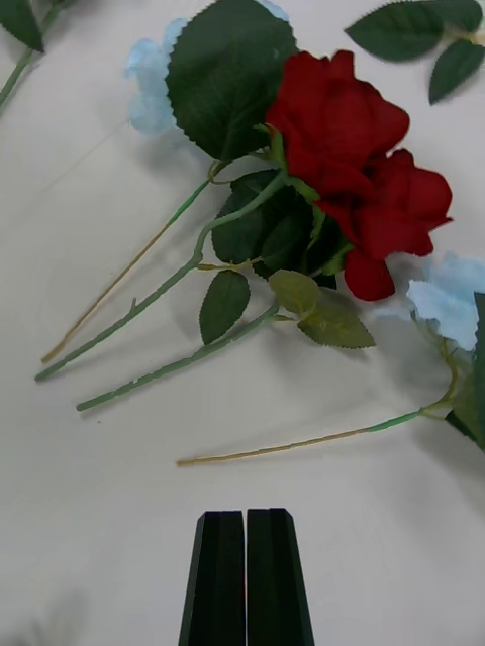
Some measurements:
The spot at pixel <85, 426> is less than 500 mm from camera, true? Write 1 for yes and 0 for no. 1
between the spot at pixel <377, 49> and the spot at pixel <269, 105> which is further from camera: The spot at pixel <377, 49>.
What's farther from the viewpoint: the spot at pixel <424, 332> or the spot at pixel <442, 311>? The spot at pixel <424, 332>.
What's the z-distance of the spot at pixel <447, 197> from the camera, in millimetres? ~240 mm.
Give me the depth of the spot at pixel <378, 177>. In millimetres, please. ~240 mm.
